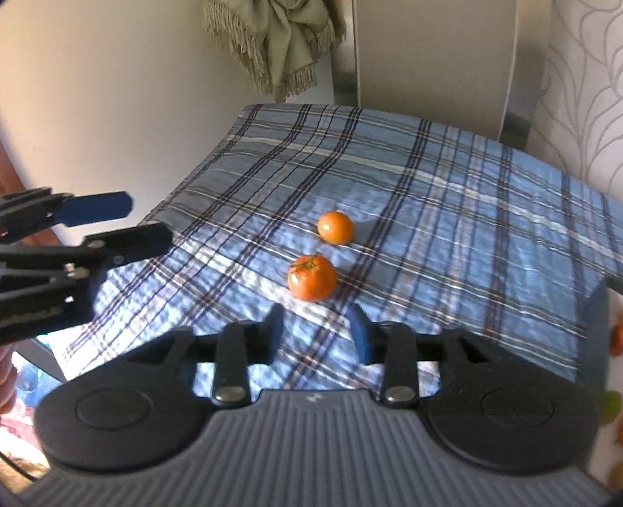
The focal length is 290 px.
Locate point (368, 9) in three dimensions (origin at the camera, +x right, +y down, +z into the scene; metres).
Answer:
(0.094, -0.406, 0.385)

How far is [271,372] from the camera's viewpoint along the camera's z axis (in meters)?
0.19

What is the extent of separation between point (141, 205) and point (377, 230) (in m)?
0.44

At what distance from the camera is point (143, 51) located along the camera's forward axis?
13.44 inches

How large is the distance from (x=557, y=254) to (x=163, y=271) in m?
0.42

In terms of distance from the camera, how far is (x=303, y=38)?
0.42m

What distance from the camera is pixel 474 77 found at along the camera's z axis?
0.38 m

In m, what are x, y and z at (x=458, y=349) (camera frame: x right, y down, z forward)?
(0.041, 0.031, 0.071)

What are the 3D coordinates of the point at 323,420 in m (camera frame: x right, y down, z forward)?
(0.001, 0.035, 0.048)

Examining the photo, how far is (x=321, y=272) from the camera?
0.22m

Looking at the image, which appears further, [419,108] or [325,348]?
[419,108]

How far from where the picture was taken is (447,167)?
342mm

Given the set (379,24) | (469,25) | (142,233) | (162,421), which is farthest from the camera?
(379,24)

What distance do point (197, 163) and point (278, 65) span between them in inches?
9.61

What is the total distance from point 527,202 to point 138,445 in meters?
0.41

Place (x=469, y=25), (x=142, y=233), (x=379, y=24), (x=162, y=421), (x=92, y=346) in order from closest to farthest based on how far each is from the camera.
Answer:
(x=162, y=421), (x=142, y=233), (x=92, y=346), (x=469, y=25), (x=379, y=24)

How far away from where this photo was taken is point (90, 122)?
12.81 inches

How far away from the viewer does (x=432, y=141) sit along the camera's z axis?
363 millimetres

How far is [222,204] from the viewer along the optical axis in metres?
0.34

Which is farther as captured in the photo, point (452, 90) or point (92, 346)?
point (452, 90)

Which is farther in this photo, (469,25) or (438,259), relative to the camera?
(469,25)

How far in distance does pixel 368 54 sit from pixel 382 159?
0.830ft

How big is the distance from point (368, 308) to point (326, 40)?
0.47m
